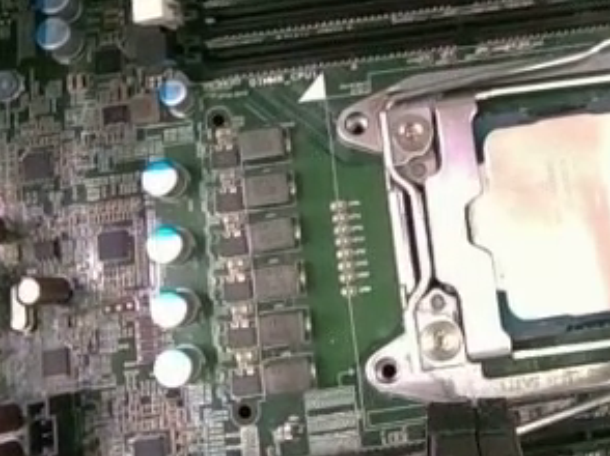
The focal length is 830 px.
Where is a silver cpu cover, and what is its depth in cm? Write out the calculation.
Pixel: (579, 214)
Edges: (542, 58), (603, 384)
Size in pixels = √((603 - 542)² + (384 - 58)²) = 332 px
Actual size ≈ 7.4 cm
Distance from the camera = focal length × actual size / size in pixels = 830 × 7.4 / 332 = 18.5 cm
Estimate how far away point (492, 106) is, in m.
0.191
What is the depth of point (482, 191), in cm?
18.4
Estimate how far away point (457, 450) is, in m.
0.136
